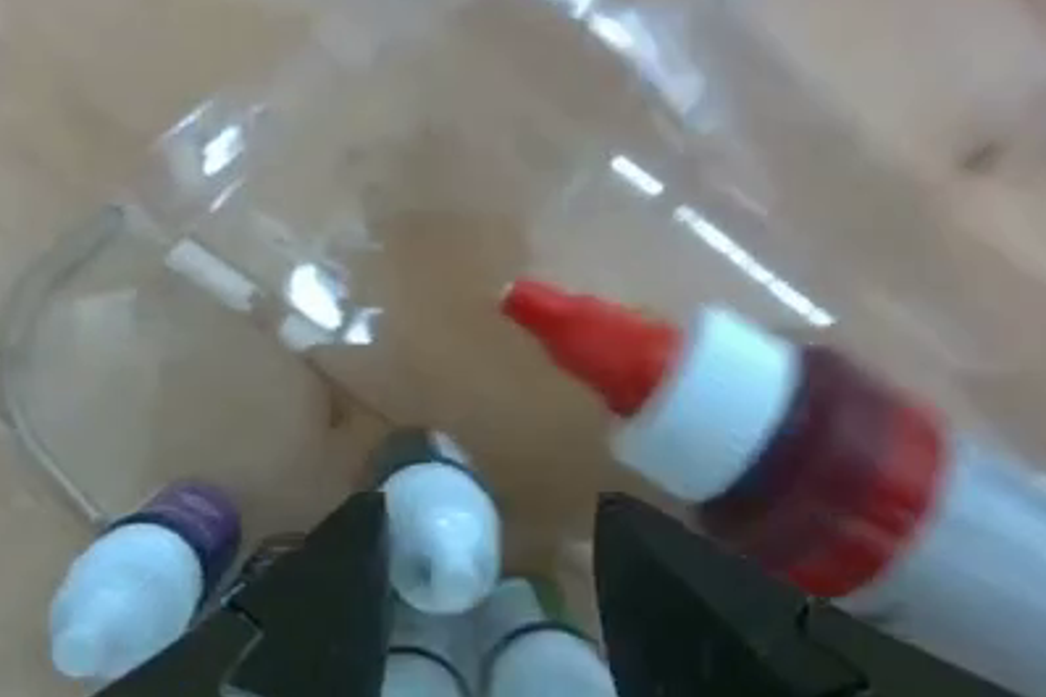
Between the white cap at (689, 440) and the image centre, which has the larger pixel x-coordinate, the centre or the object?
The object.
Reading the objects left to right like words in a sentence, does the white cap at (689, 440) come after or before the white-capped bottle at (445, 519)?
After.
